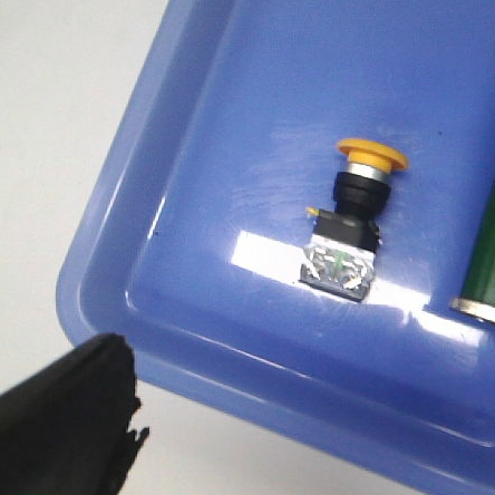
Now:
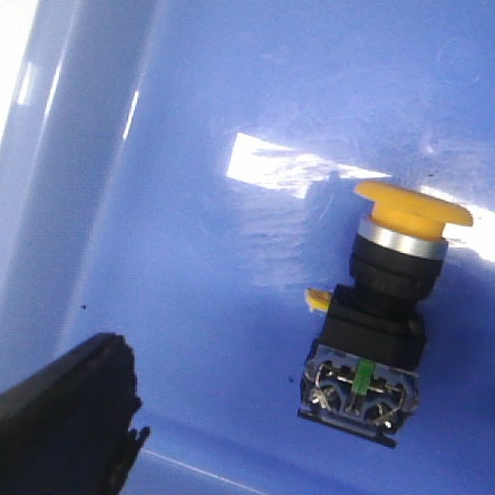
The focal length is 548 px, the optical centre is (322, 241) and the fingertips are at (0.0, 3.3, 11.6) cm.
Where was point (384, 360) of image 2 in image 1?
[353, 243]
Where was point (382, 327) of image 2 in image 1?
[352, 223]
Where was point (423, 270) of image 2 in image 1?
[378, 188]
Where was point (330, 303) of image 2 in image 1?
[320, 211]
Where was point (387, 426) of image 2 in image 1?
[355, 288]
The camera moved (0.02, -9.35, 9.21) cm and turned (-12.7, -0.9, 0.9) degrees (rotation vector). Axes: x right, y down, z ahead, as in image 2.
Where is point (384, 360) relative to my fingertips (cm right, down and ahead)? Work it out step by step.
In image 1: (353, 243)
Lens distortion: small
Corrected for the turn = (353, 243) rotated by (12.7, 0.9, -0.9) degrees = (362, 119)
Parallax in y = 119 - 360 = -241 px
Pixels from centre = 119 - 241 = -122 px
Depth = (focal length * move down - pixels from centre * move ahead) / parallax = (548 * (-9.35) - (-122) * 9.21) / (-241) = (-5123.8 - (-1123.62)) / (-241) = -4000.18 / (-241) = 16.6 cm
Right of the camera = (x - centre x) * depth / focal length = (384 - 322) * 16.6 / 548 = 1.9 cm
Down from the camera = (y - centre y) * depth / focal length = (360 - 241) * 16.6 / 548 = 3.6 cm
From the fingertips = (right, down, depth) - fingertips = (1.9, 3.6, 16.6) - (0.0, 3.3, 11.6) = (1.9, 0.3, 5.0) cm
Between the fingers? no
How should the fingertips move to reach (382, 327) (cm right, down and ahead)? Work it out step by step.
In image 1: (352, 223)
Lens distortion: small
Corrected for the turn = (352, 223) rotated by (12.7, 0.9, -0.9) degrees = (361, 98)
Parallax in y = 98 - 327 = -229 px
Pixels from centre = 98 - 241 = -143 px
Depth = (focal length * move down - pixels from centre * move ahead) / parallax = (548 * (-9.35) - (-143) * 9.21) / (-229) = (-5123.8 - (-1317.03)) / (-229) = -3806.77 / (-229) = 16.6 cm
Right of the camera = (x - centre x) * depth / focal length = (382 - 322) * 16.6 / 548 = 1.8 cm
Down from the camera = (y - centre y) * depth / focal length = (327 - 241) * 16.6 / 548 = 2.6 cm
From the fingertips = (right, down, depth) - fingertips = (1.8, 2.6, 16.6) - (0.0, 3.3, 11.6) = (1.8, -0.7, 5.0) cm
Between the fingers? no
